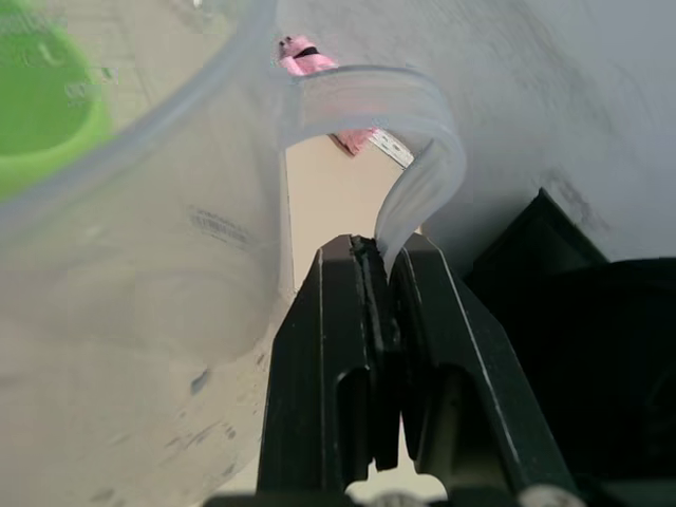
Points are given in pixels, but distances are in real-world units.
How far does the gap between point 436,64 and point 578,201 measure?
0.39 meters

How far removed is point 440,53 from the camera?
0.58m

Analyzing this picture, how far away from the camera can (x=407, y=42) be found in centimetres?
57.4

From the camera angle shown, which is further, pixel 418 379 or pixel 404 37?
pixel 404 37

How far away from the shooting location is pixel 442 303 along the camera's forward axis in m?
0.06

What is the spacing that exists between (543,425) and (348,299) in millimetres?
34

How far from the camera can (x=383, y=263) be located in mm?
75

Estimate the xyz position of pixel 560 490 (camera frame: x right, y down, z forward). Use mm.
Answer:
(31, 33, 57)

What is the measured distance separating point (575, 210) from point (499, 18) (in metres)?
0.40

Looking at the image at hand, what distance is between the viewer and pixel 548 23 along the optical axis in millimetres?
548

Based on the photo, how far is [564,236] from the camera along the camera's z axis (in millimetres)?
752

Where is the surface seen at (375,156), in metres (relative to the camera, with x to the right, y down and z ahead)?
(0.049, -0.123, 0.548)

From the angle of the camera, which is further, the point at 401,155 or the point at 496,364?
the point at 401,155

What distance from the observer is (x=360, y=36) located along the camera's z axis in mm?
570

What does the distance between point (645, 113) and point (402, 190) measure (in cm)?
74.2

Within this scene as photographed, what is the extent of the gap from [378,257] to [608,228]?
886 mm

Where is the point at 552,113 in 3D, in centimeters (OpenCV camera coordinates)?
(33.3, -21.1, 63.6)

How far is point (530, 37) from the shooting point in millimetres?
560

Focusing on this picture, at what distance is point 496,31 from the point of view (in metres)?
0.56

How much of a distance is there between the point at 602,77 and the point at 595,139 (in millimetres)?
111

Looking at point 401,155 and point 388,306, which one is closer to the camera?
point 388,306
